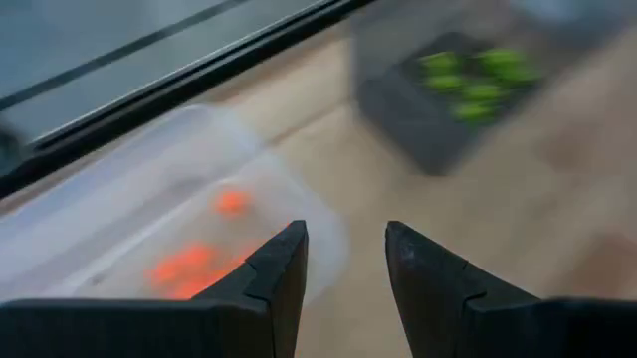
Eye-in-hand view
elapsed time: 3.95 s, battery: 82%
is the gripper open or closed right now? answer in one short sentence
the gripper is open, with a gap between its fingers.

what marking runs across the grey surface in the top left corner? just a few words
a dark diagonal line

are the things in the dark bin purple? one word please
no

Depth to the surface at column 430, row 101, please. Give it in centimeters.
31.3 centimeters

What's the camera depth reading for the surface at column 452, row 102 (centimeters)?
31.1 centimeters

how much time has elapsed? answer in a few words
3.95 s

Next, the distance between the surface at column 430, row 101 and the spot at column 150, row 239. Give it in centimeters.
27.6 centimeters

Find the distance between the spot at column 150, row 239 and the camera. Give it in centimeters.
25.0 centimeters

